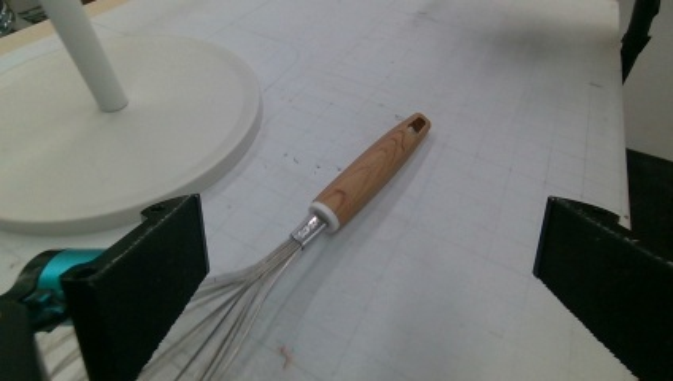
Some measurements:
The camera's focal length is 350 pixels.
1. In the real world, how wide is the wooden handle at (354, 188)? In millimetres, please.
25 millimetres
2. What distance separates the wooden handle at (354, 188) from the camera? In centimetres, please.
19.6 centimetres
